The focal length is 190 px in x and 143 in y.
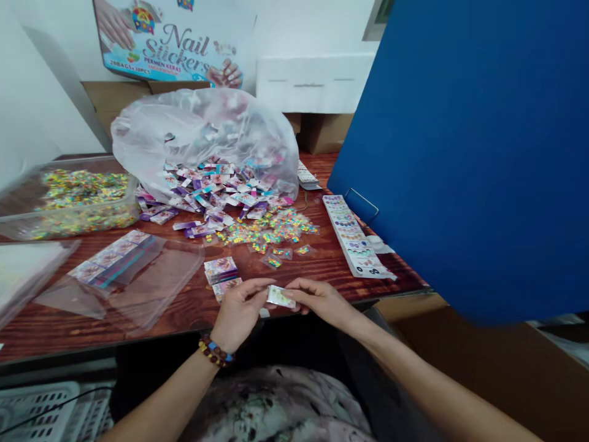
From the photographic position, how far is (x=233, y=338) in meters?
0.235

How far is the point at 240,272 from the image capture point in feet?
1.365

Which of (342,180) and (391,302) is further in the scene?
(342,180)

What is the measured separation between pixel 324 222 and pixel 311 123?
2.413ft

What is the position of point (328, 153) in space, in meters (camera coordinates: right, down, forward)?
(0.176, -0.497, 1.139)

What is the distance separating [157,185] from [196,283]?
14.98 inches

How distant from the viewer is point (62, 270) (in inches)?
12.61

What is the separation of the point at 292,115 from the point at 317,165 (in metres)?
0.334

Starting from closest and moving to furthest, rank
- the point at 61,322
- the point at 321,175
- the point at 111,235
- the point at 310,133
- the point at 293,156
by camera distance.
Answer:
the point at 61,322
the point at 111,235
the point at 293,156
the point at 321,175
the point at 310,133

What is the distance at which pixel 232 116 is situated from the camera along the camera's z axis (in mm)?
649

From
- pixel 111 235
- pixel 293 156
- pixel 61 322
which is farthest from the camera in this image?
pixel 293 156

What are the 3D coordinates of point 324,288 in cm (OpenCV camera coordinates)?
(4.4, 14.0, 32.3)

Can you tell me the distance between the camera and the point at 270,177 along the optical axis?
0.616 meters

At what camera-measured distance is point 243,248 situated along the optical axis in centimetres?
46.6

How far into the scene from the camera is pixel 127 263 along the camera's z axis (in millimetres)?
359

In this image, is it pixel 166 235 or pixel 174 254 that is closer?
pixel 174 254

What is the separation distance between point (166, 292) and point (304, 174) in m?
0.690

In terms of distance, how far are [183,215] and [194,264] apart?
245 mm

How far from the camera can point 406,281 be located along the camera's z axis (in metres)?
0.480

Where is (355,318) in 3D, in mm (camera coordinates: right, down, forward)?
(78, 173, 288)

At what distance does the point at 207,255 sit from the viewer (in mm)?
440

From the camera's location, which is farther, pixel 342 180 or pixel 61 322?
pixel 342 180

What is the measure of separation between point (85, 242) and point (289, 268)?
539mm
